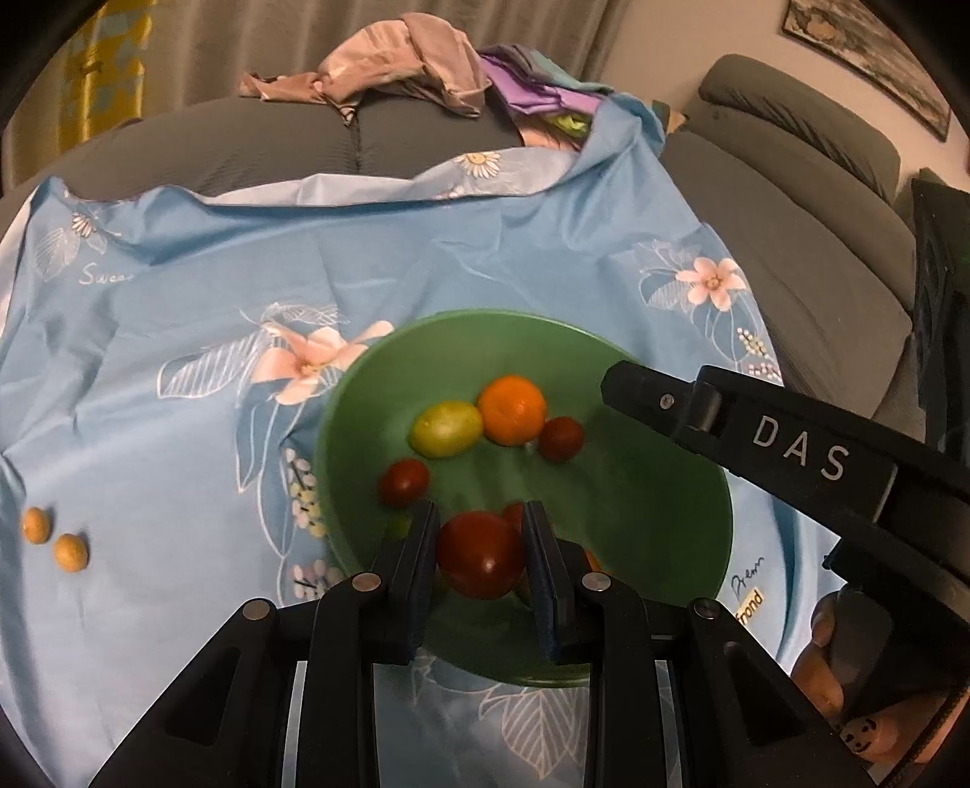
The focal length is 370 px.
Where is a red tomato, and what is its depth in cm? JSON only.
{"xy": [479, 548], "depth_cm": 10.3}
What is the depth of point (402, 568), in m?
0.08
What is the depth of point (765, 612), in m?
0.20
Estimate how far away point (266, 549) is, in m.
0.17
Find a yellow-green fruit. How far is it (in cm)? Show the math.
Position in the image: (446, 428)
Edge pixels: (411, 447), (479, 413)
Size in the image = sqrt((479 - 411)^2 + (447 - 413)^2) = 76 px
True size ≈ 4.6 cm
Depth = focal length * true size / size in the image = 370 * 4.6 / 76 = 22.4 cm
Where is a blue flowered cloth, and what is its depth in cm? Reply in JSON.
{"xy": [180, 337], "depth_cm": 23.7}
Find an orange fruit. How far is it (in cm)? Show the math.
Position in the image: (510, 403)
Edge pixels: (504, 376), (521, 445)
Size in the image = sqrt((521 - 504)^2 + (445 - 376)^2) = 71 px
True size ≈ 4.4 cm
Depth = focal length * true size / size in the image = 370 * 4.4 / 71 = 22.9 cm
